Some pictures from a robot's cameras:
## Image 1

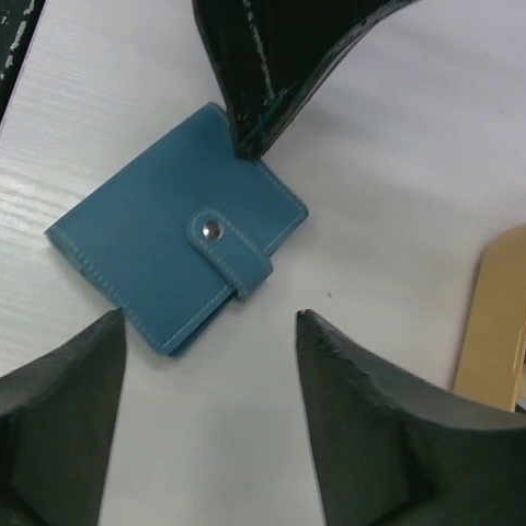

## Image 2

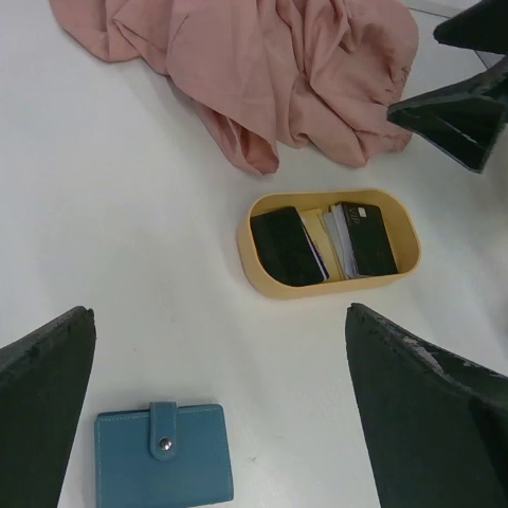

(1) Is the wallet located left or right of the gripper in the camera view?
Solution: Left
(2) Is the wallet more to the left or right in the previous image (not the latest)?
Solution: Left
